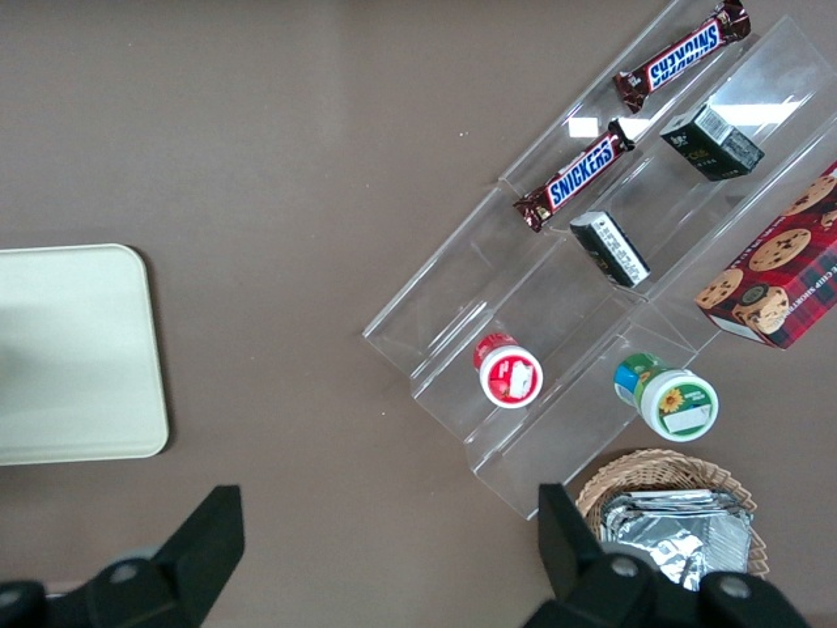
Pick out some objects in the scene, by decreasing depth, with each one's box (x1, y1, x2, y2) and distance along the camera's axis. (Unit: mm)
- woven wicker basket: [577, 450, 769, 578], 613 mm
- clear plastic organizer: [365, 18, 837, 517], 596 mm
- clear plastic organizer: [364, 0, 759, 375], 593 mm
- chocolate bar: [514, 120, 634, 232], 495 mm
- chocolate bar: [570, 212, 650, 288], 439 mm
- small black box: [660, 105, 764, 181], 436 mm
- white red round container: [473, 332, 543, 410], 401 mm
- white green round container: [613, 353, 719, 442], 384 mm

